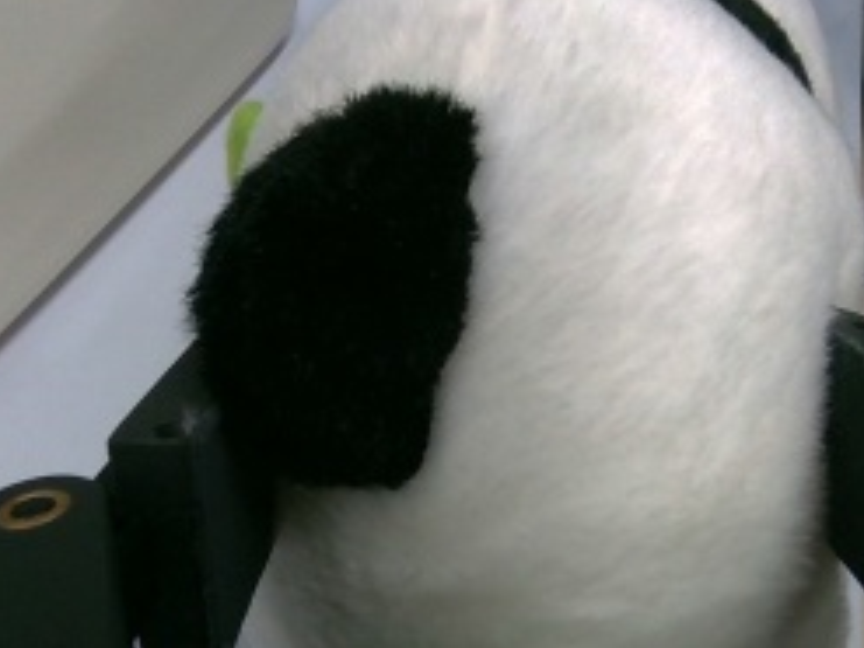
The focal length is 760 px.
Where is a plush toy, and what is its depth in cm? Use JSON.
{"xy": [536, 253], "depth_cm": 7.8}
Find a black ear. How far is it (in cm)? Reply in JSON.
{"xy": [334, 271], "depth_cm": 7.6}
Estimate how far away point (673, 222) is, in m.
0.079
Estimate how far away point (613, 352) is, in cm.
7.7
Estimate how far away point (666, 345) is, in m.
0.078
